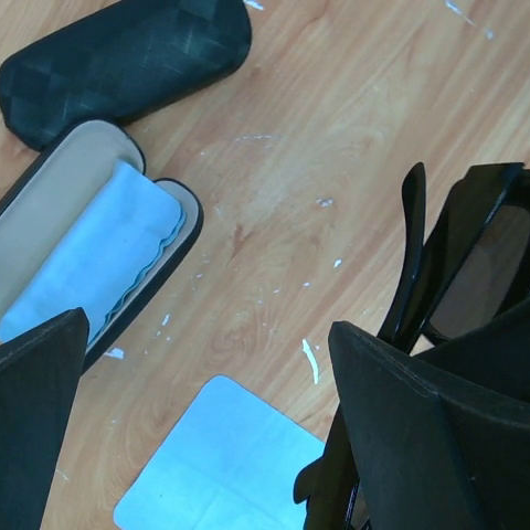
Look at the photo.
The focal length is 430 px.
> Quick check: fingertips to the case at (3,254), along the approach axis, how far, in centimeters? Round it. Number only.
9
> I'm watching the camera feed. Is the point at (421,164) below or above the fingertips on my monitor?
Above
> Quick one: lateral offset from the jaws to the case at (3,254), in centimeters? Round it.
13 left
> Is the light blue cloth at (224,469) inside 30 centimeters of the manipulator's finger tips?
Yes
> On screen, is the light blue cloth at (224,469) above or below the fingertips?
Below
